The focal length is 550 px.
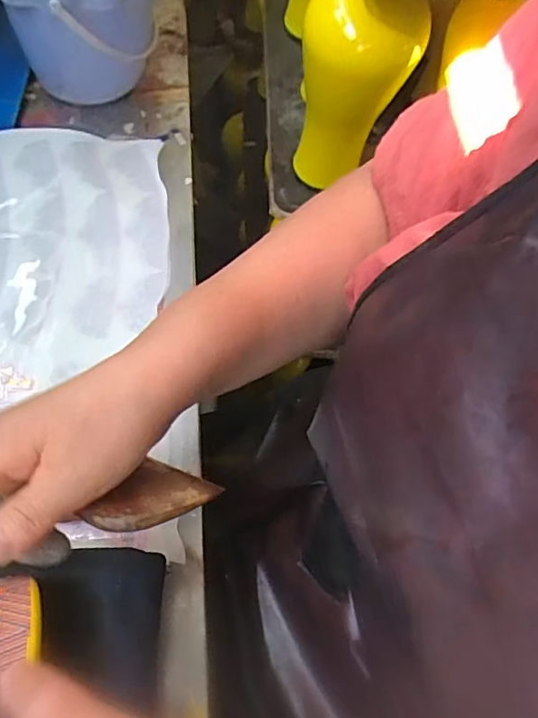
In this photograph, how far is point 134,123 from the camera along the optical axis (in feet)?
1.840

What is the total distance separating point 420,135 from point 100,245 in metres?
0.258

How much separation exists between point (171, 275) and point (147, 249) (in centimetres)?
3.2

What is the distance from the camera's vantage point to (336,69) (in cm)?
54.8

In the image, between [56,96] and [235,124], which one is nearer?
[56,96]

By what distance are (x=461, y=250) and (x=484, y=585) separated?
0.127 metres

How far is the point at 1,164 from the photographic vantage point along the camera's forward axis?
1.637 ft

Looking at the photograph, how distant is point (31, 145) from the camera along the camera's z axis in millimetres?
509

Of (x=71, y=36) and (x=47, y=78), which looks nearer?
(x=71, y=36)

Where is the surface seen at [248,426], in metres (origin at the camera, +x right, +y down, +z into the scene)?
(-0.019, 0.057, 0.433)

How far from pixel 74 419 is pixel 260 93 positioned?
1.034 meters

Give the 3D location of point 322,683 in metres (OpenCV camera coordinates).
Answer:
(0.030, 0.191, 0.302)

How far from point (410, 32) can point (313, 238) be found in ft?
0.932

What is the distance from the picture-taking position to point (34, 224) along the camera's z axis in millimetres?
469

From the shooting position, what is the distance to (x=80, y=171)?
0.507 metres

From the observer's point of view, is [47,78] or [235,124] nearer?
[47,78]

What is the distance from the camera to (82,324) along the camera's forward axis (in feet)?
1.374

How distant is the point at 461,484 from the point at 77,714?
169mm

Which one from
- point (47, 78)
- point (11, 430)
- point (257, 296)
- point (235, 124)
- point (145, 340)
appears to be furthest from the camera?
point (235, 124)

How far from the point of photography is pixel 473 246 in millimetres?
232

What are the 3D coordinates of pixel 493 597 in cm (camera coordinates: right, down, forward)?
(7.6, 8.4, 19.0)

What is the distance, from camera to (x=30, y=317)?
419 mm

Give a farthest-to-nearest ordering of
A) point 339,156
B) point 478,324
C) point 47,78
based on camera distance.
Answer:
1. point 339,156
2. point 47,78
3. point 478,324
